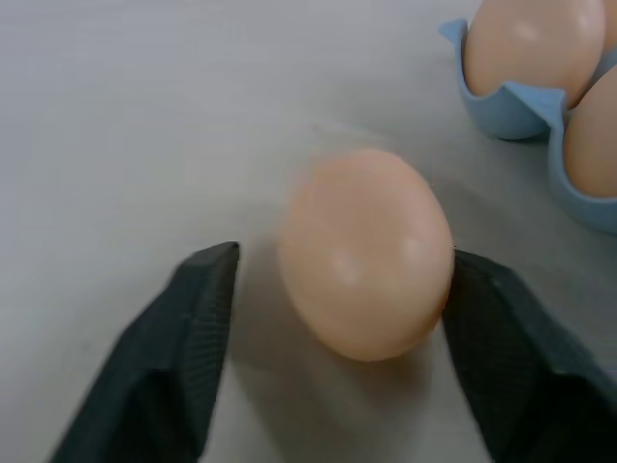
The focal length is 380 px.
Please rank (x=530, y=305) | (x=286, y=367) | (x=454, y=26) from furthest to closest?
(x=454, y=26), (x=286, y=367), (x=530, y=305)

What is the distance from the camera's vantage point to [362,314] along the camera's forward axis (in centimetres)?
7.7

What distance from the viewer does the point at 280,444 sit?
0.269ft

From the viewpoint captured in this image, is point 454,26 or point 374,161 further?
point 454,26

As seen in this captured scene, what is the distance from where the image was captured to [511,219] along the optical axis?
0.380ft

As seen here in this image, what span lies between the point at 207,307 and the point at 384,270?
0.04 m

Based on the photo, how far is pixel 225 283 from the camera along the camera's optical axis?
86 millimetres

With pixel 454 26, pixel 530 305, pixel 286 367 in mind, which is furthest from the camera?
pixel 454 26

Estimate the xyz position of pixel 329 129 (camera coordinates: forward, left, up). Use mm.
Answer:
(140, -8, 38)

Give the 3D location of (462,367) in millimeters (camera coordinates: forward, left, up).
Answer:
(82, -33, -29)

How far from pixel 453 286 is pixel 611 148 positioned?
0.06m

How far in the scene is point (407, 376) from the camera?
3.55 inches

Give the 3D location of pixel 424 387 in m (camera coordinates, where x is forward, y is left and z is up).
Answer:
(0.089, -0.027, -0.036)

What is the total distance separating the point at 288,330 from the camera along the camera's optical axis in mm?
95

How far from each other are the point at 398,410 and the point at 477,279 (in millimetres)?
35

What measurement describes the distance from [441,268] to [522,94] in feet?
0.20

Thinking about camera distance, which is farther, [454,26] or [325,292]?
[454,26]

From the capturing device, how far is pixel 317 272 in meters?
0.08

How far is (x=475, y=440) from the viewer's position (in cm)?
8.1

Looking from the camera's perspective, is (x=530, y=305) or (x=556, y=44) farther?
(x=556, y=44)

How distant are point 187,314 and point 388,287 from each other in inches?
1.48

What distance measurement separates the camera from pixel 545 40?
0.349ft
